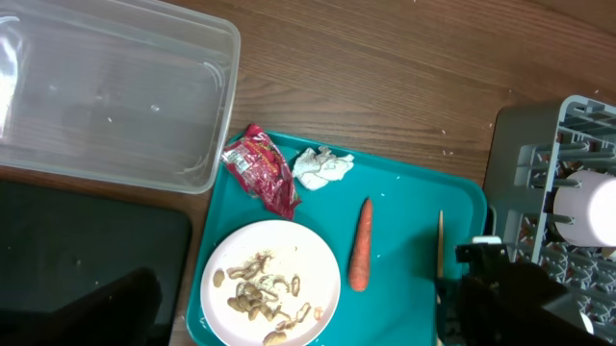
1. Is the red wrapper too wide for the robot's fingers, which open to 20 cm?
No
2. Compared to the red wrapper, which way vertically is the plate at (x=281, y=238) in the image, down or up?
Down
